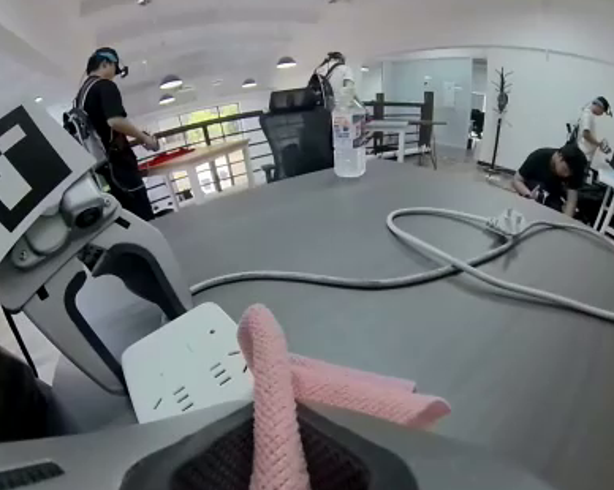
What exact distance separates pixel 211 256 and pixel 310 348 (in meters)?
0.20

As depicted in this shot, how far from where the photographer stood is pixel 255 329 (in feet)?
0.35

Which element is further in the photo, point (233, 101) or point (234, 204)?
point (233, 101)

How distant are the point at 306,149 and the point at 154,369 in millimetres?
1823

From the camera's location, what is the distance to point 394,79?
4.77m

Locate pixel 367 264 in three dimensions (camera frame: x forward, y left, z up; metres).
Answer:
(0.257, -0.067, -0.021)

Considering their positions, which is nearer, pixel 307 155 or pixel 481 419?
pixel 481 419

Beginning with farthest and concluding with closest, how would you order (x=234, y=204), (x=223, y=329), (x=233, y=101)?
(x=233, y=101), (x=234, y=204), (x=223, y=329)

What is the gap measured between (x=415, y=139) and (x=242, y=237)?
17.348 feet

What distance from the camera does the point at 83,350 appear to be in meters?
0.10

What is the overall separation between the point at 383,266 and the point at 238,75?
5.51 meters

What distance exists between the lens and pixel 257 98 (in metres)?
4.58

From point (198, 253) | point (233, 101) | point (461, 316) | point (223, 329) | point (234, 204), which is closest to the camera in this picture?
point (223, 329)

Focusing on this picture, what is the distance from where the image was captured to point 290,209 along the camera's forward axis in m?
0.42

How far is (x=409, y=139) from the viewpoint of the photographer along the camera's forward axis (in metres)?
4.59

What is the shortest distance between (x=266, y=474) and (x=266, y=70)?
576.2cm

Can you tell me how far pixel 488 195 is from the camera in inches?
17.31

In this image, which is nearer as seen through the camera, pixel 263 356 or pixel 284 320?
pixel 263 356

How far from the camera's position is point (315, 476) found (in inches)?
2.25

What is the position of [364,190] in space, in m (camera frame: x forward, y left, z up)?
(0.478, -0.116, 0.110)

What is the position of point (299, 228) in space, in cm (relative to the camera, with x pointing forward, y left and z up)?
(34.7, 1.0, 2.4)

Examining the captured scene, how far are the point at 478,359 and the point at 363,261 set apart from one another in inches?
5.85

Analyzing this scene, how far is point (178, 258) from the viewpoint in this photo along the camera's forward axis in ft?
1.00
